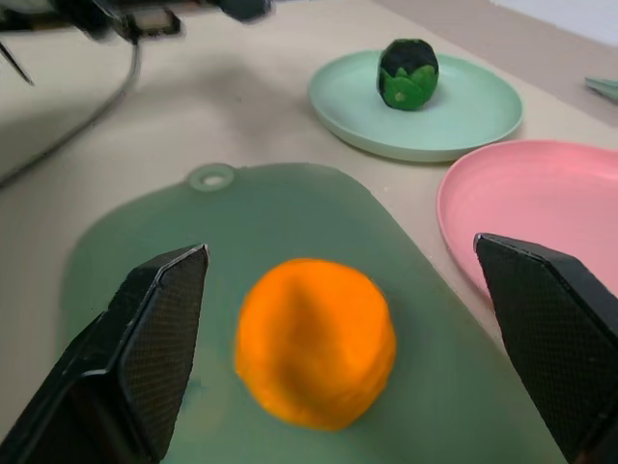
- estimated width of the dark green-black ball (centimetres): 5.4
